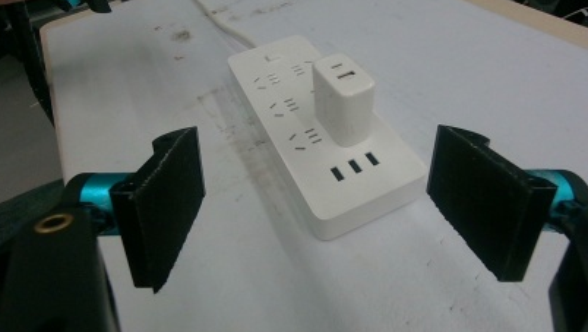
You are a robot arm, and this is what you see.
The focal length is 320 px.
How much distance separates the camera from the spot at pixel [304, 98]?
=> Approximately 27.4 centimeters.
What's the depth to the spot at pixel [186, 40]?
=> Approximately 41.8 centimeters.
What is the depth value of the spot at pixel [578, 204]?
=> Approximately 7.6 centimeters.
Let me know the depth of the spot at pixel [88, 155].
=> Approximately 29.7 centimeters.
Kindly provide the distance between the spot at pixel [395, 214] and the spot at pixel [125, 21].
=> Approximately 47.9 centimeters.
Which is further off, the spot at pixel [125, 21] or the spot at pixel [395, 214]?
=> The spot at pixel [125, 21].
Distance of the spot at pixel [578, 204] relative to the spot at pixel [88, 155]?
=> Approximately 34.3 centimeters.
